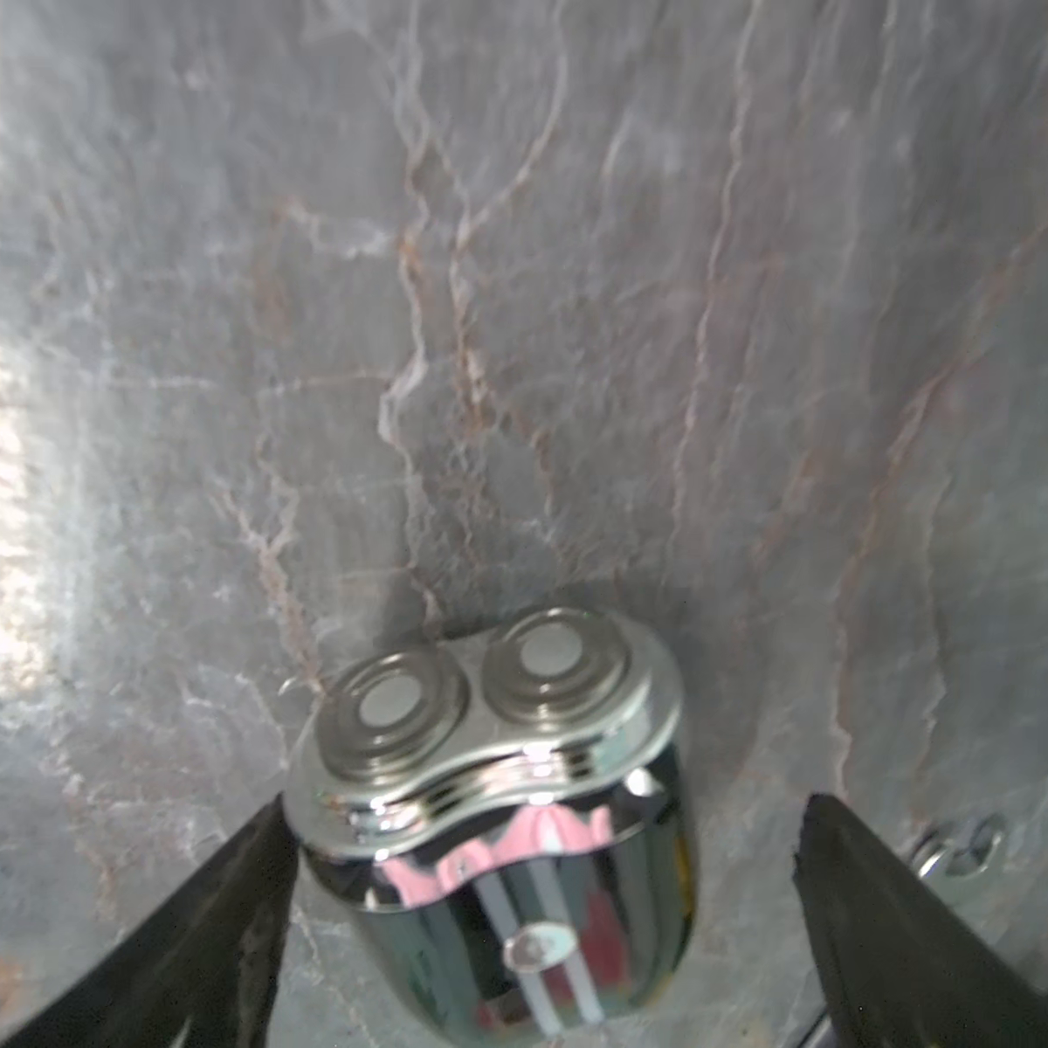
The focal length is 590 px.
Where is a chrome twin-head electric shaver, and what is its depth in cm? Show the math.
Location: (492, 817)
Edge pixels: (324, 890), (682, 784)
Apparent span = √((682 − 324)² + (890 − 784)²) = 373 px
Actual span ≈ 5.0 cm
Distance from the camera = focal length × actual span / apparent span = 590 × 5.0 / 373 = 7.9 cm
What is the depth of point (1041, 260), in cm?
8.9
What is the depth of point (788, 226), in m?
0.08
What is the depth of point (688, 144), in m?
0.07
